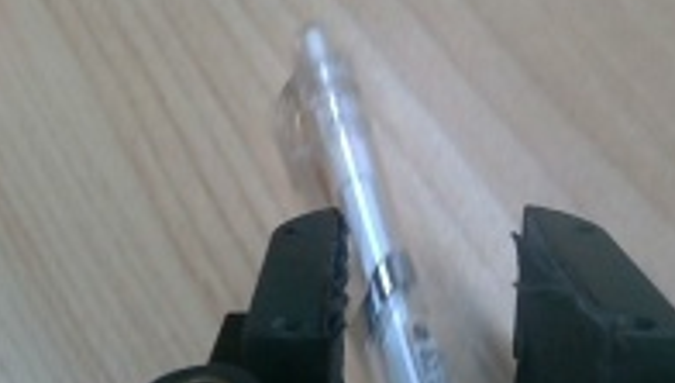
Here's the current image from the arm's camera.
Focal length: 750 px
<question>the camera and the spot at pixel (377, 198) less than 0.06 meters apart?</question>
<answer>No.</answer>
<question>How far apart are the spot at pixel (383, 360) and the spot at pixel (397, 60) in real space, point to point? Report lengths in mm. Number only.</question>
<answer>64</answer>
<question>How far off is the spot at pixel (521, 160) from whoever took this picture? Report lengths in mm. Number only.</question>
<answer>139</answer>
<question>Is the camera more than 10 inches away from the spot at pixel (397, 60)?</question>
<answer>No.</answer>
